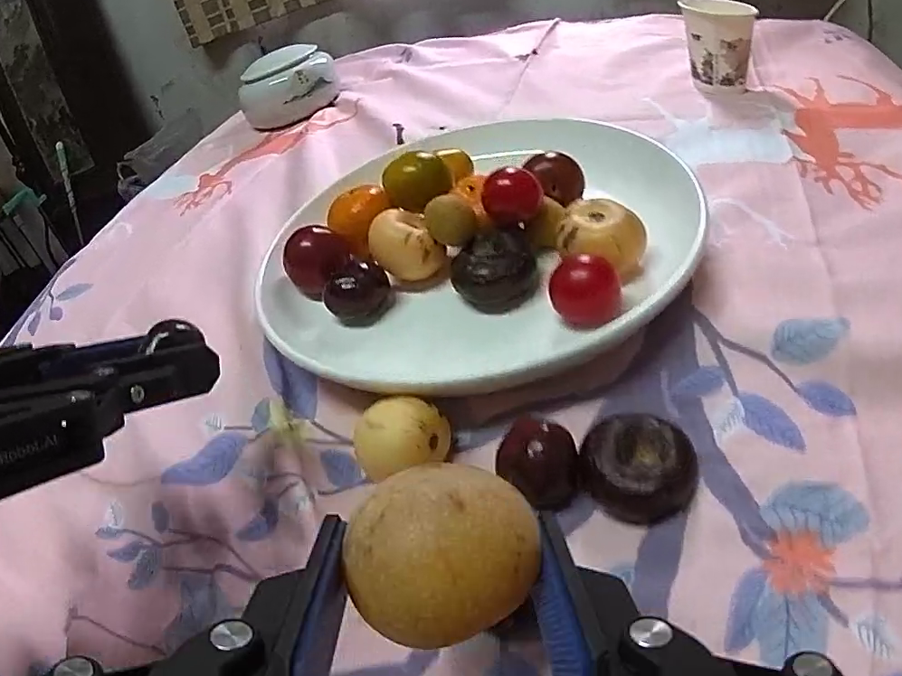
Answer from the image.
Sweeping your gaze from the left side of the picture, which of the tan round fruit at (442, 547) or the paper cup would you notice earlier? the tan round fruit
If an object at the centre and the paper cup were listed from right to left, would the paper cup be listed after or before the centre object? before
Dragging the dark fruit at (639, 461) to the left in the image: away from the centre or toward the centre? toward the centre
Would it be false to say the tan round fruit at (442, 547) is to the left of the dark fruit at (639, 461) from the camera's view? no
Suppose the tan round fruit at (442, 547) were placed in the paper cup's spot. Would it appear smaller in the camera image than it does now? yes
If fog creeps into the image from the top edge, which of the tan round fruit at (442, 547) or the paper cup is swallowed first? the paper cup
